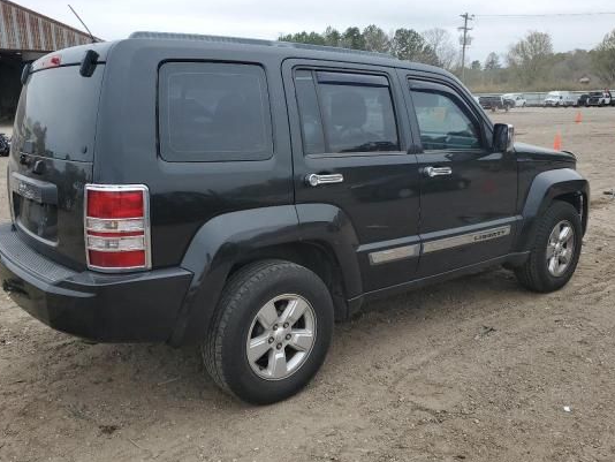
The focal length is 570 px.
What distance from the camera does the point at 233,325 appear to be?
2943mm

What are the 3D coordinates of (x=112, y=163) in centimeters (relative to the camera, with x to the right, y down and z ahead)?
(-90, -31, 261)

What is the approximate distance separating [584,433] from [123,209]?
102 inches

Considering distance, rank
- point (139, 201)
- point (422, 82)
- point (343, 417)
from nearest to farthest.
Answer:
point (139, 201)
point (343, 417)
point (422, 82)

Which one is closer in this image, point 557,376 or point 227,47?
point 227,47

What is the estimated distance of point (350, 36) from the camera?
68033 millimetres

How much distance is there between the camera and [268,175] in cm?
306

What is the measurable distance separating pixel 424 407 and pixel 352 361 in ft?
2.25

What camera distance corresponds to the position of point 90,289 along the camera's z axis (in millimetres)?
2634

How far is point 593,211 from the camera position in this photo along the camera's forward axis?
854cm

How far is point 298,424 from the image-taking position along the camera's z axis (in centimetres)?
307

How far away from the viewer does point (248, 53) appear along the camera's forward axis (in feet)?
10.2

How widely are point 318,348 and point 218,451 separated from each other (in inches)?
32.9

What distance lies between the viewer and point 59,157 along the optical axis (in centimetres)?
287

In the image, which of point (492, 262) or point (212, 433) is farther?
point (492, 262)

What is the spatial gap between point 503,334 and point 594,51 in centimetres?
8785

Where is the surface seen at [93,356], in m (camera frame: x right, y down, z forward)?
(-1.45, 0.85, 3.82)

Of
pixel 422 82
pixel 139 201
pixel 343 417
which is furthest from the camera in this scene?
pixel 422 82

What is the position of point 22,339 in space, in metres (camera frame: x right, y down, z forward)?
(-2.05, 0.78, 4.05)

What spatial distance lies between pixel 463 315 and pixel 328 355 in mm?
1340

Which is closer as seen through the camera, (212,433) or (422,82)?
(212,433)

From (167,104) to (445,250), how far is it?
223cm

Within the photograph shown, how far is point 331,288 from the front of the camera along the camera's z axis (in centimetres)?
356
